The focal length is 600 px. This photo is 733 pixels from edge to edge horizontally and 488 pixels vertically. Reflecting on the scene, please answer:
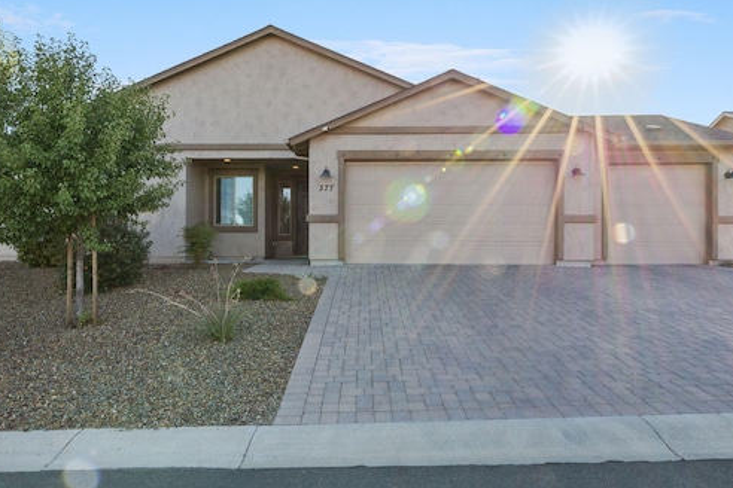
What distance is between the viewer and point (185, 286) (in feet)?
39.5

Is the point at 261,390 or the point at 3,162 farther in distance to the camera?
the point at 3,162

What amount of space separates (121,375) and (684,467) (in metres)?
5.40

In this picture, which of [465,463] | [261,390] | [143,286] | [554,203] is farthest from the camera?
[554,203]

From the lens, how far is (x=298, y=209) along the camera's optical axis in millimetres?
20357

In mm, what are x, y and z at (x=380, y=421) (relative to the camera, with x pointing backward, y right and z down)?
(-5112, 120, 1526)

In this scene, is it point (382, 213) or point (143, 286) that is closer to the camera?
point (143, 286)

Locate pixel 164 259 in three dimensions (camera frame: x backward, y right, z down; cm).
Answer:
(-1737, -590, 46)

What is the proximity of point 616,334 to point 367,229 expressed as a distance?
7.96m

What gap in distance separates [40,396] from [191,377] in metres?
1.46

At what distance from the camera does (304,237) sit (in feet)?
66.8

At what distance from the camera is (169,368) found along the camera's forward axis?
6.66 meters

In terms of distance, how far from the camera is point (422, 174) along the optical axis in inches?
598

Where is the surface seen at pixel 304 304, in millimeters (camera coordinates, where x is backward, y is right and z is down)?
(-10178, -1057, 1028)

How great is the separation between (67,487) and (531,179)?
13.1 metres

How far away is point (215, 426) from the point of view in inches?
201

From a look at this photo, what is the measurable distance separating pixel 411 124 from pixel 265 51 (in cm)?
580

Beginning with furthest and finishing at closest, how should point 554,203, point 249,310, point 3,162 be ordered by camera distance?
point 554,203 → point 249,310 → point 3,162

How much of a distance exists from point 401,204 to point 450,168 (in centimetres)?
151

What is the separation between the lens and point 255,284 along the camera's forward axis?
1070 cm

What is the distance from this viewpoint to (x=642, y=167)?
1601cm

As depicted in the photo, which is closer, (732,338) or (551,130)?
(732,338)

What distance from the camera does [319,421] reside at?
5.13 metres
